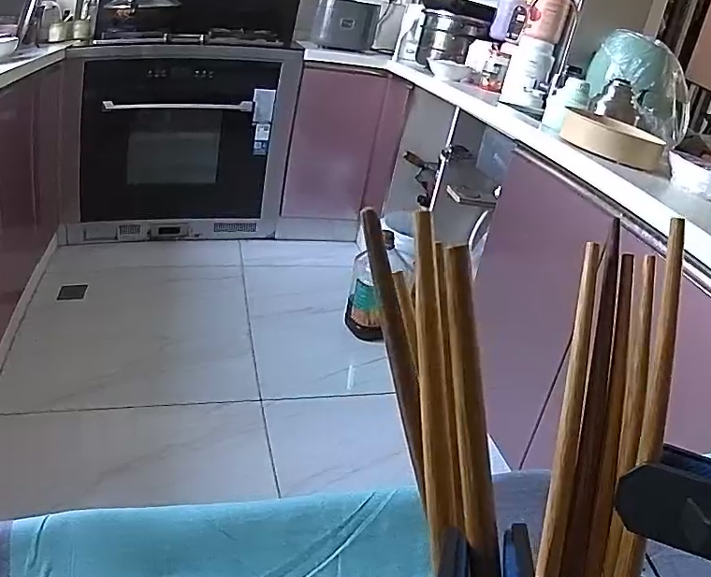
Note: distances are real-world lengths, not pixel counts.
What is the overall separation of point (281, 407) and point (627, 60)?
1.270 metres

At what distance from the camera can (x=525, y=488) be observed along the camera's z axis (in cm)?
30.4

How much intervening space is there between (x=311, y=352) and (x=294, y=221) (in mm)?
762

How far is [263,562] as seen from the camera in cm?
24.8

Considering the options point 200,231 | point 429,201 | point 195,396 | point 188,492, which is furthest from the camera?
point 200,231

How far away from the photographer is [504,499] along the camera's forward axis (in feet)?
0.975

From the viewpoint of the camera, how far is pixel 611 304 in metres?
0.157

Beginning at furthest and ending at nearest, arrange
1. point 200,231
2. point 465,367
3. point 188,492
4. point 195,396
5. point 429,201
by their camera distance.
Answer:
point 200,231 > point 429,201 > point 195,396 > point 188,492 > point 465,367

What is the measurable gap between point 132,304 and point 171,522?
5.290 feet

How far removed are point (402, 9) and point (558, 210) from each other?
60.03 inches

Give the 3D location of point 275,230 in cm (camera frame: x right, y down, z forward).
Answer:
(-31.7, -23.1, 225.3)

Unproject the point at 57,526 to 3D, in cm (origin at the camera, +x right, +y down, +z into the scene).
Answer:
(-15.1, 10.4, 23.7)

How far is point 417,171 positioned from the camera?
183.4cm

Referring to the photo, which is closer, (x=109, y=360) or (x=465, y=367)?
(x=465, y=367)

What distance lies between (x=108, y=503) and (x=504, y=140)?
119.8cm

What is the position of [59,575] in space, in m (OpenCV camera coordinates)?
(-0.144, 0.120, 0.217)

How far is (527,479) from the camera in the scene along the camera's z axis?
31.0cm

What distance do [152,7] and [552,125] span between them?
148.7 cm

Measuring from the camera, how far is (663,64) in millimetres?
1307

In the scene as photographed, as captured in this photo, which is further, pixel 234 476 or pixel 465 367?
pixel 234 476

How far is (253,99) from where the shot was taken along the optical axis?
196.9 cm

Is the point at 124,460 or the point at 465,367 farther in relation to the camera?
the point at 124,460

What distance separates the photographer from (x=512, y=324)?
3.977 feet
